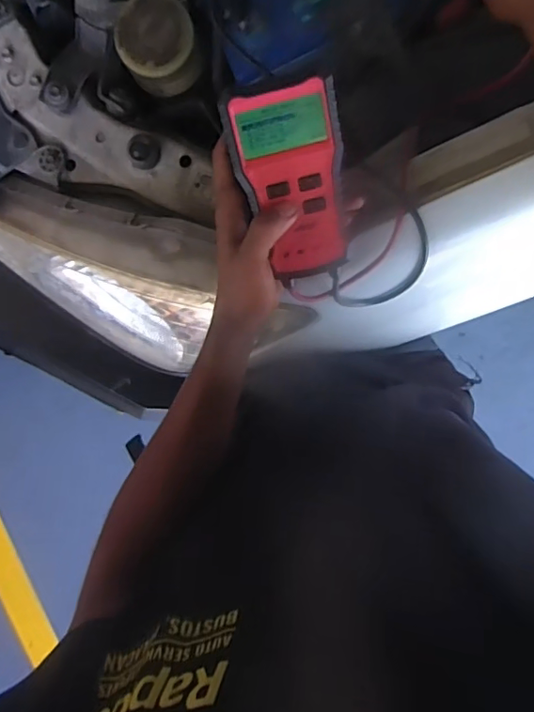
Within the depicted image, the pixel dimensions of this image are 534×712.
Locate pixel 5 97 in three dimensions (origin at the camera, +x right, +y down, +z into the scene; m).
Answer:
(-0.286, -0.283, 0.589)

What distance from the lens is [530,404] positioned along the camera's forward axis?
1.30 meters

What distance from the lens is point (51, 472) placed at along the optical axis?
1646mm

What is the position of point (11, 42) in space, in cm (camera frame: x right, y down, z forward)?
(-27.4, -33.7, 57.9)

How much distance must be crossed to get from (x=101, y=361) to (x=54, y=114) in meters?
0.33

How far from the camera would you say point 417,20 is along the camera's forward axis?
538 millimetres

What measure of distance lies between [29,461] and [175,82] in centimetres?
139.9

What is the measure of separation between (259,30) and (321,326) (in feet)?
1.00

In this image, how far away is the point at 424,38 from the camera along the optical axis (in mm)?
550

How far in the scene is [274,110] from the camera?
0.38m

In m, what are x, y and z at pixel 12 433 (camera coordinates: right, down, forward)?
(-0.754, 0.230, 1.599)

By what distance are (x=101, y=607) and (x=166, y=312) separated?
0.949ft

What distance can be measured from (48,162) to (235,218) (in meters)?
0.29

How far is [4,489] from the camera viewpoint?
5.478ft

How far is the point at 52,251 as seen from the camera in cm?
58.5

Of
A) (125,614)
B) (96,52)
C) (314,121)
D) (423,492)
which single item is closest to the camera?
(314,121)

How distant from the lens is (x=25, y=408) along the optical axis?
5.177ft

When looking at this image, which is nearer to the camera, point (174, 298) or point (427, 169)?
point (427, 169)

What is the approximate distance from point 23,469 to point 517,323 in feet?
4.80

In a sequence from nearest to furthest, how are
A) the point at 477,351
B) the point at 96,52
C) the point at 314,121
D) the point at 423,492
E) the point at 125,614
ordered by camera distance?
the point at 314,121 → the point at 125,614 → the point at 423,492 → the point at 96,52 → the point at 477,351

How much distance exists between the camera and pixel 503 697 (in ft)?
1.37

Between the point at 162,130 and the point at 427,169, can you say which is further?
the point at 162,130

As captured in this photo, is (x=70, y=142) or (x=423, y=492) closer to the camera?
(x=423, y=492)
